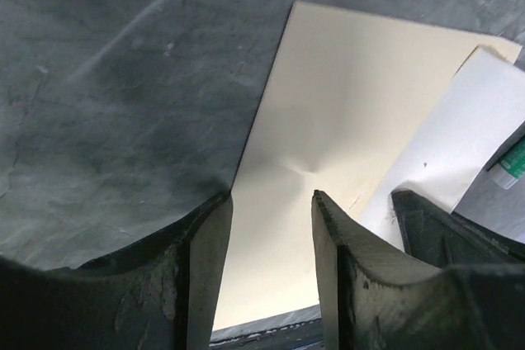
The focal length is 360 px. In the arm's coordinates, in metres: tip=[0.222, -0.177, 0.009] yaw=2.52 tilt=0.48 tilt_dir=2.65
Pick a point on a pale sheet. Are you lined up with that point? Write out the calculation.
Pale sheet: pixel (366, 67)
Spot straight below the gripper: (260, 183)
Gap right in the picture ≈ 0.044 m
Gap up in the picture ≈ 0.046 m
Picture right, in the arm's axes = (cos(yaw), sin(yaw)) = (cos(2.52), sin(2.52)) = (-0.813, 0.582)
Picture up, in the arm's axes = (-sin(yaw), cos(yaw)) = (-0.582, -0.813)
Move = gap right × picture right + gap up × picture up = 0.044 × (-0.813, 0.582) + 0.046 × (-0.582, -0.813) = (-0.063, -0.012) m
New position = tip + move = (0.222, -0.177) + (-0.063, -0.012) = (0.159, -0.189) m
Length of the move = √((-0.063)² + (-0.012)²) = 0.064 m
Lined up (within 0.02 m)? 0.064 ≥ 0.02, so no
